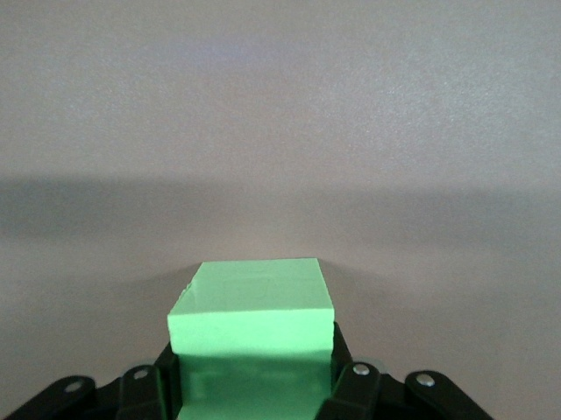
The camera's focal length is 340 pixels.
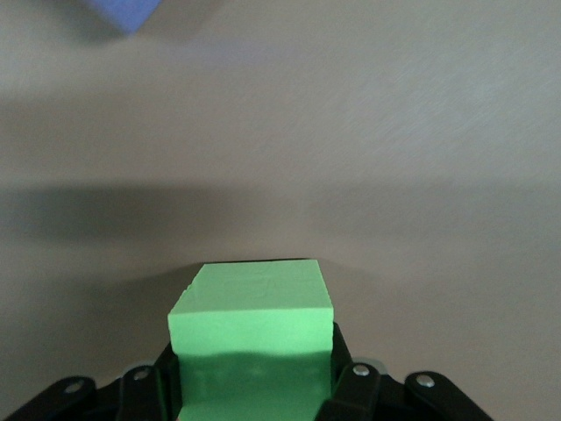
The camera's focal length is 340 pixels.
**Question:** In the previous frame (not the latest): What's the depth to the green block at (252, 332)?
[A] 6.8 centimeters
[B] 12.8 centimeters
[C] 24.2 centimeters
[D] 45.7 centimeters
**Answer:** B

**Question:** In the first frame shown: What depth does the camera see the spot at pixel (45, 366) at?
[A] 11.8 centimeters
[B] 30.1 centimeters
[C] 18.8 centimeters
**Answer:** C

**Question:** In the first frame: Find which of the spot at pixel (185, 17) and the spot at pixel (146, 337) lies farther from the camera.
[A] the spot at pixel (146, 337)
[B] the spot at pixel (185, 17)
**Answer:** A

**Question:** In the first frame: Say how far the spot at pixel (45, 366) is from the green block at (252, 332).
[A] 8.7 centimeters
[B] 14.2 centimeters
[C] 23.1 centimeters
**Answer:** B

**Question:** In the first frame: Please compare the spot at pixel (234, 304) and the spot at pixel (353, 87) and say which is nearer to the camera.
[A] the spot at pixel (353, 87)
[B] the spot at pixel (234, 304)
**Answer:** B

